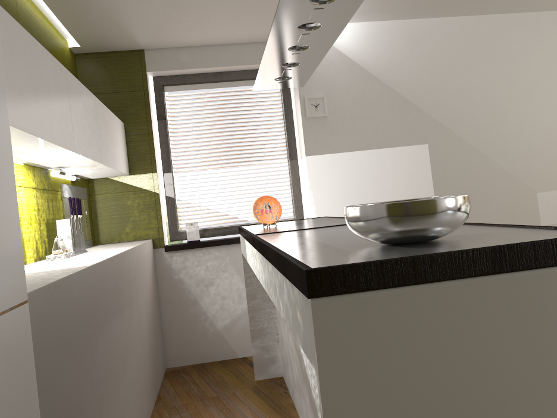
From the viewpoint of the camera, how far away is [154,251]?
4429 mm

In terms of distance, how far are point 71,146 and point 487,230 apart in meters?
2.05

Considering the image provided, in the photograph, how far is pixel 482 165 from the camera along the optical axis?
4.66 m

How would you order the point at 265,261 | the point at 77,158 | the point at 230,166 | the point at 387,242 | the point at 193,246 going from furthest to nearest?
the point at 230,166 > the point at 193,246 > the point at 77,158 > the point at 265,261 > the point at 387,242

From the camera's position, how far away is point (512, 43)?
470cm

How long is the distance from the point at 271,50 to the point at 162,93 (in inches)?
92.1

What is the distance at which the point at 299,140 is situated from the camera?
468 cm

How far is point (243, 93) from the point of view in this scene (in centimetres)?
472

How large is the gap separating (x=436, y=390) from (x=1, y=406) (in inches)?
38.9

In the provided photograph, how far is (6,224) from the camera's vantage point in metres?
1.39

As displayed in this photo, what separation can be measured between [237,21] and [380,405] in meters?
3.51

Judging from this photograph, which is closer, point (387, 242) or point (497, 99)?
point (387, 242)

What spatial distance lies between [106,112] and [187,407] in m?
2.06

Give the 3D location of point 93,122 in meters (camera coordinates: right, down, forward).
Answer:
(-1.12, -0.52, 3.20)

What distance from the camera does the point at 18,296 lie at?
56.0 inches

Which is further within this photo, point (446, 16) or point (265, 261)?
point (446, 16)

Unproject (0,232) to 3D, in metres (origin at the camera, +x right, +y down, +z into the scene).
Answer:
(-0.70, 0.06, 1.35)

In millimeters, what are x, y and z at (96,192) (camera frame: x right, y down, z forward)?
(-1497, -135, 4374)

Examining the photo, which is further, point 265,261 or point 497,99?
point 497,99

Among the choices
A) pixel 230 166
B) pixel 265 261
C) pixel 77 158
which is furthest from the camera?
pixel 230 166

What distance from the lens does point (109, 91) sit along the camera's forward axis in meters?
4.39

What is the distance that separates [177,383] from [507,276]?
3.43 meters

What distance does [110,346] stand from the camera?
8.08ft
